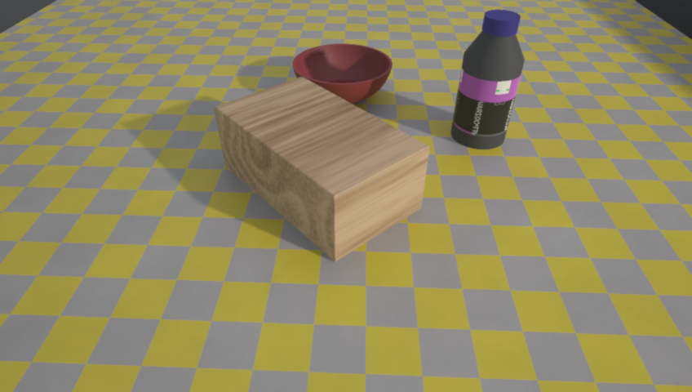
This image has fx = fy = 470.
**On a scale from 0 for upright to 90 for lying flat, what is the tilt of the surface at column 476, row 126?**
0°

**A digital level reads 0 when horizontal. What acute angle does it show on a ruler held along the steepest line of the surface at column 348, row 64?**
53°

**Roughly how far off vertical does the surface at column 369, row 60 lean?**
25°

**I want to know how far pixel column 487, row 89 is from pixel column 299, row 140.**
7 inches

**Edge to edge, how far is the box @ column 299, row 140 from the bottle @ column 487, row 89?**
4 inches

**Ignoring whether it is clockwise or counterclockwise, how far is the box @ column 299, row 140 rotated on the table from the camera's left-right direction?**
49°

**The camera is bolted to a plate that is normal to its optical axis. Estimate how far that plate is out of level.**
51°

